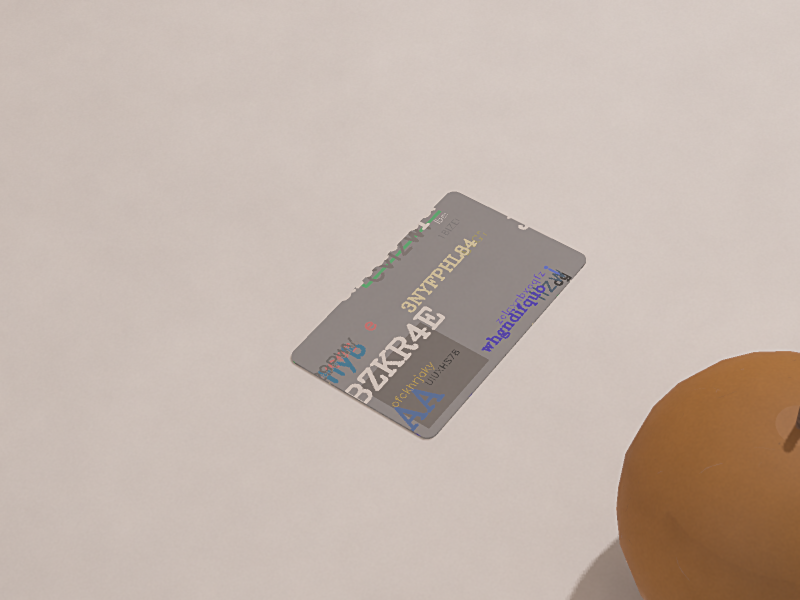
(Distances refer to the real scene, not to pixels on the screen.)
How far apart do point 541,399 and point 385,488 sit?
5.5 cm

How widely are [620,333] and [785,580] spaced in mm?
136

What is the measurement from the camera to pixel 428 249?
498 mm

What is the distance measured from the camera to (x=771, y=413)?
36.2cm

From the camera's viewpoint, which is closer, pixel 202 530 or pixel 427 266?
pixel 202 530

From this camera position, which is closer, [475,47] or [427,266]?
[427,266]

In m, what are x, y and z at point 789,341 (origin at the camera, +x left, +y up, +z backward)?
(-0.117, -0.012, -0.468)

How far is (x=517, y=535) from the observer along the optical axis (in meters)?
0.43

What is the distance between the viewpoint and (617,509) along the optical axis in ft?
1.29

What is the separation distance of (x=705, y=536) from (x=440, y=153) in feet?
0.68

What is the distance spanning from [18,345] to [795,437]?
0.804 feet

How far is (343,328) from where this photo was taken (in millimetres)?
479

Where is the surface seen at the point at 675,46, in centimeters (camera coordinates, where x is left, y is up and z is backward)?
(-9.8, 9.1, -55.6)

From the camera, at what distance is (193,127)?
0.54 m

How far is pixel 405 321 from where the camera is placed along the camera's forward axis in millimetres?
480

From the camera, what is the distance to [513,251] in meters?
0.50

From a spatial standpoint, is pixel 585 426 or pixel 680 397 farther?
pixel 585 426
